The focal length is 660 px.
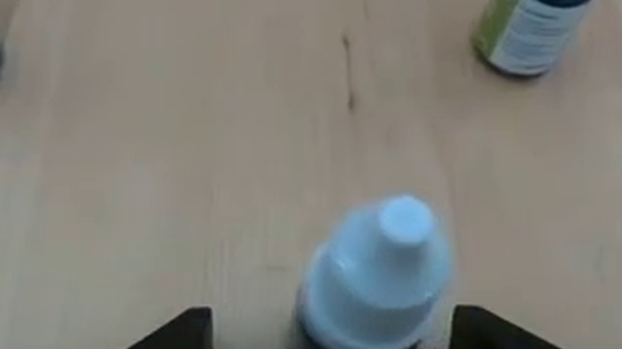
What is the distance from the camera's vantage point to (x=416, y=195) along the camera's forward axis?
0.130m

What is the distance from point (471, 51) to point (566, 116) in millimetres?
25

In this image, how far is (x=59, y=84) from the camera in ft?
0.444

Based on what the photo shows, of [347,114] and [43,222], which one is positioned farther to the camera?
[347,114]

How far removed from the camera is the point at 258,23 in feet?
0.492

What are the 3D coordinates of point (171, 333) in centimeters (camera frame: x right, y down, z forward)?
(-1.9, 2.2, 8.8)

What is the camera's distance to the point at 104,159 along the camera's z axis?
127 mm

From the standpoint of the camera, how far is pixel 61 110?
0.132 metres

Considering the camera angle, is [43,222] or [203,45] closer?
[43,222]

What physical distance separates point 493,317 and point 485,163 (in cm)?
4.5

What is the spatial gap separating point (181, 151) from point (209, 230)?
0.061 ft

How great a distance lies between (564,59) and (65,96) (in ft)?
0.362

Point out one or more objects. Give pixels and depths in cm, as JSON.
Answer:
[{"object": "white cap", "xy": [365, 301], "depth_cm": 7.9}]

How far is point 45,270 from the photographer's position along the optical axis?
4.47 inches

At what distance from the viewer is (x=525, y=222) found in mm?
129

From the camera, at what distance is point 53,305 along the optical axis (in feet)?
0.362

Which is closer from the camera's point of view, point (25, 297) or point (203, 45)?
point (25, 297)

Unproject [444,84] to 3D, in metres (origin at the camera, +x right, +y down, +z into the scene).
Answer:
(0.029, -0.019, 0.146)
